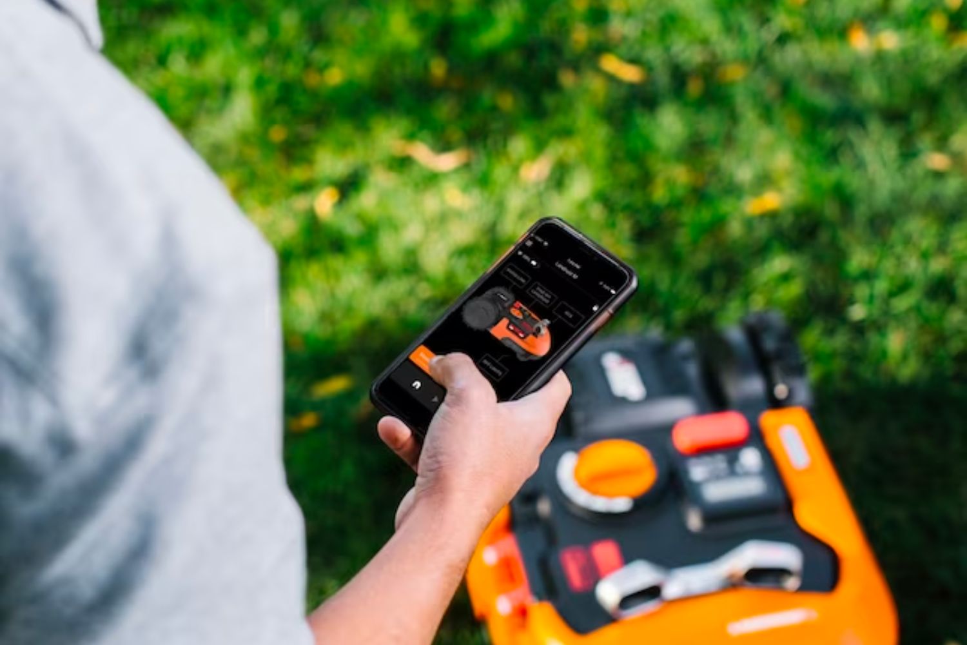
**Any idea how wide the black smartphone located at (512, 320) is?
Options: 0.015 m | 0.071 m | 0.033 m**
0.071 m

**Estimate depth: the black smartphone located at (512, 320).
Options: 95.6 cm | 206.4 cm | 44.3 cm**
95.6 cm

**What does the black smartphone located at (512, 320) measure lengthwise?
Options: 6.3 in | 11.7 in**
6.3 in

